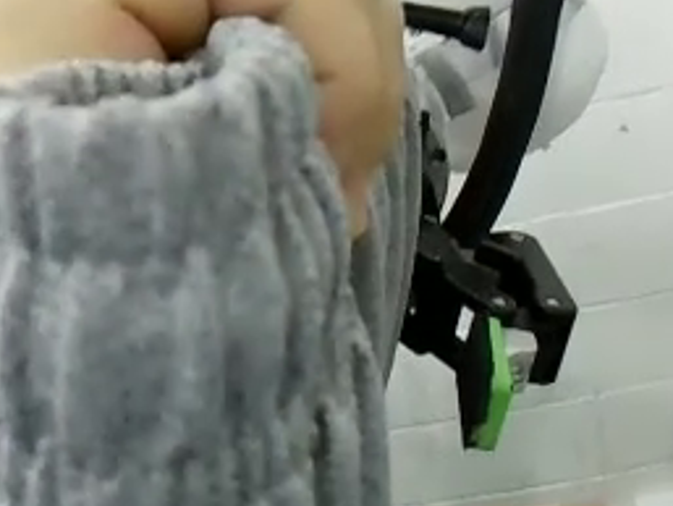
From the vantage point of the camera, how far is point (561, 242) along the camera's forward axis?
1.764m

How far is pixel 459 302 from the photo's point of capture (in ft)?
0.911

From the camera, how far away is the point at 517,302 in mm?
291

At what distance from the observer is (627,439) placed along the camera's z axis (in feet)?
6.166

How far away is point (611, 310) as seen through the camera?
179.8 cm

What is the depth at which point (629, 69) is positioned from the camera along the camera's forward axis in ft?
5.415

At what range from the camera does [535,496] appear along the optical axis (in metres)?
1.930

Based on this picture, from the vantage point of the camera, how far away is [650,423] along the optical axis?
1.867 meters

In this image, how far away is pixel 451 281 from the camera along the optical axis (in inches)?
10.95
